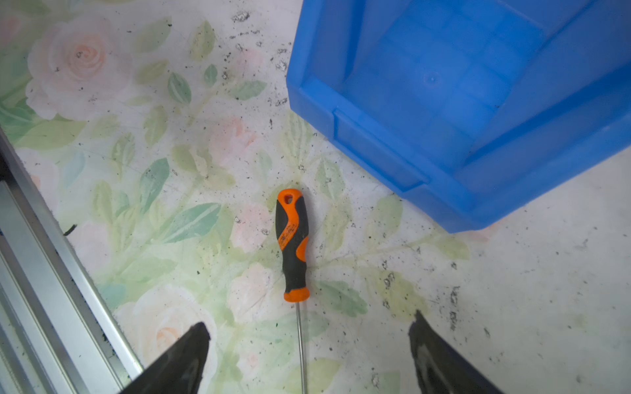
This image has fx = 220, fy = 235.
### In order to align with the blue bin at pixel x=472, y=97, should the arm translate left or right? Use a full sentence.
Horizontally, the blue bin at pixel x=472, y=97 is offset from the gripper to the right.

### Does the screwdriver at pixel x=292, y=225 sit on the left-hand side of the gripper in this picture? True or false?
True.

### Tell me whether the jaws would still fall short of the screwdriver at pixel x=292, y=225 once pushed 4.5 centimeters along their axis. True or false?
True.

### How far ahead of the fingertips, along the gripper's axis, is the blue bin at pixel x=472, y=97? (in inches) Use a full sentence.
Moving straight along its axis, the tool tip reaches the level of the blue bin at pixel x=472, y=97 after 6.3 inches.

